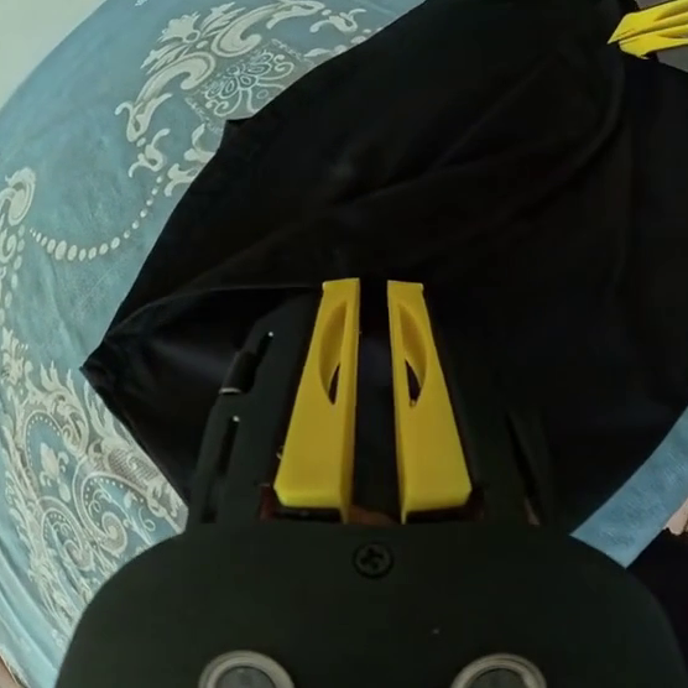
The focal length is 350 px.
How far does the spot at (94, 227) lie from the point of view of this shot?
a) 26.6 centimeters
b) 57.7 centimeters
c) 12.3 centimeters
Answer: a) 26.6 centimeters
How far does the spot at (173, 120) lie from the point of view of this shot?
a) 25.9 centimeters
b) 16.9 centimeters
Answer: a) 25.9 centimeters
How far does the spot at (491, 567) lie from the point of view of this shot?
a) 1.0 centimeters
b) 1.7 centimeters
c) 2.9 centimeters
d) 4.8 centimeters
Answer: d) 4.8 centimeters
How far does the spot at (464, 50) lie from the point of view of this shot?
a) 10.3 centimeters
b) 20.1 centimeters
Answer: b) 20.1 centimeters
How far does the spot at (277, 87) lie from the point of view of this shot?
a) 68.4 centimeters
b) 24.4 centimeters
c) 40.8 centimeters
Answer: b) 24.4 centimeters
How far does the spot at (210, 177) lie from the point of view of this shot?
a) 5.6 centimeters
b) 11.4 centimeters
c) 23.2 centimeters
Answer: c) 23.2 centimeters
